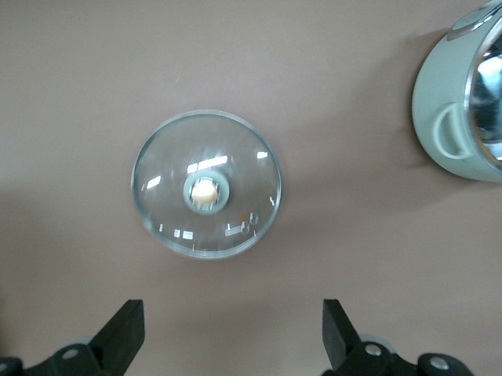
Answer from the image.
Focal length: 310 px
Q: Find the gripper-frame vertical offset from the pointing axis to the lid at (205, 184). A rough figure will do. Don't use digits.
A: forty-six millimetres up
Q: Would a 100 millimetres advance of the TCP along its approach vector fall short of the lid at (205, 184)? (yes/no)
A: yes
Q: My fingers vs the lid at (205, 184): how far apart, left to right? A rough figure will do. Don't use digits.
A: sixty-two millimetres left
